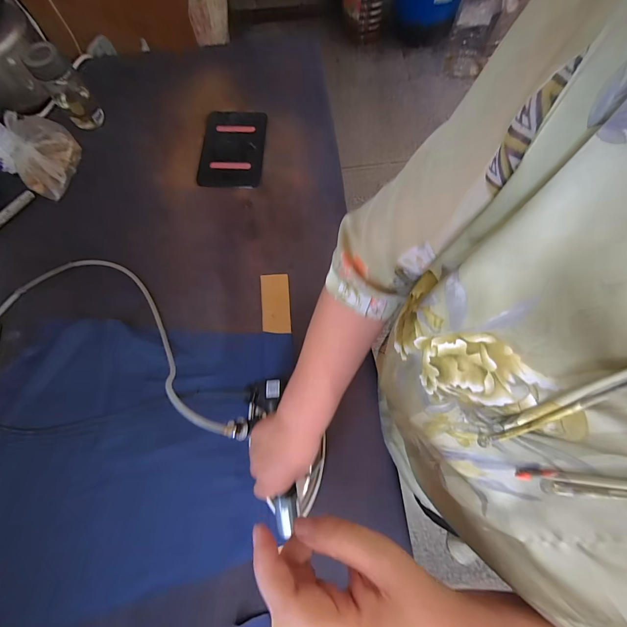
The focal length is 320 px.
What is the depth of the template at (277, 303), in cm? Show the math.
Edges: (275, 273), (277, 333)
True span ≈ 11.6 cm
Apparent span = √((277 − 275)² + (333 − 273)²) = 60 px
Depth = focal length × true span ÷ apparent span = 320 × 11.6 ÷ 60 = 61.9 cm
